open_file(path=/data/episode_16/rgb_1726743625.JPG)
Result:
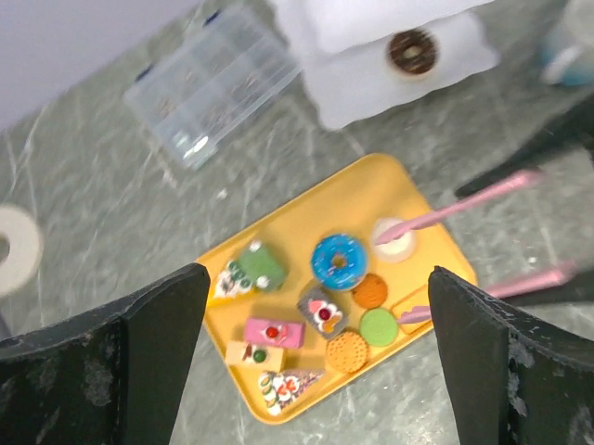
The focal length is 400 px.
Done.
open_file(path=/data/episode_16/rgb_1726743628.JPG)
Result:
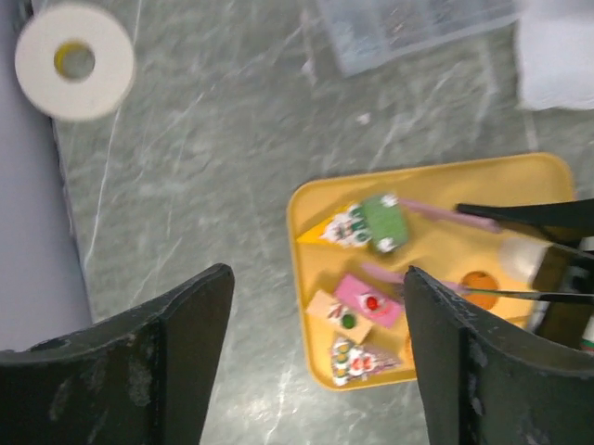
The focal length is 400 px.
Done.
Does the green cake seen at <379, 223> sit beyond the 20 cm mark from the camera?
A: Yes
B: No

A: Yes

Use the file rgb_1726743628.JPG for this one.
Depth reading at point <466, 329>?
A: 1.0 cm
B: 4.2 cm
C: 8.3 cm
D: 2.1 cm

C: 8.3 cm

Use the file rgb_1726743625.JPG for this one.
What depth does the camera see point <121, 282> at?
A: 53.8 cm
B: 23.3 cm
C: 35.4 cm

A: 53.8 cm

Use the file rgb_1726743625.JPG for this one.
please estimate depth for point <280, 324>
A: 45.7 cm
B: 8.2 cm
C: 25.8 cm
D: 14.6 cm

A: 45.7 cm

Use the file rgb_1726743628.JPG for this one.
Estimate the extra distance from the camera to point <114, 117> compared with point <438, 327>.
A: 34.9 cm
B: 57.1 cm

A: 34.9 cm

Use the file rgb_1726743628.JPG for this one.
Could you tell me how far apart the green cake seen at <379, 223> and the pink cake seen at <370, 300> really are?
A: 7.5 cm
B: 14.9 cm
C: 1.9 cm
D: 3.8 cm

A: 7.5 cm

